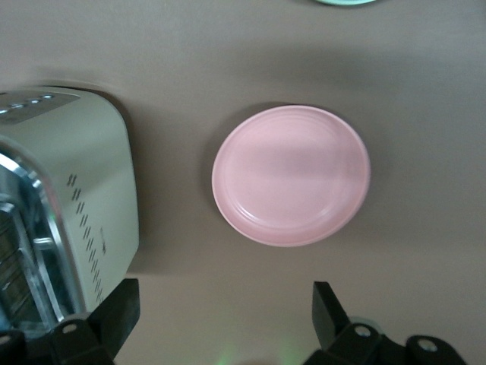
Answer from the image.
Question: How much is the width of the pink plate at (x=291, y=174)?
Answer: 0.202 metres

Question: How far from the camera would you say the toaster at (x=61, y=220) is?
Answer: 0.227 metres

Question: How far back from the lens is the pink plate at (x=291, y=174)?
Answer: 0.390 metres

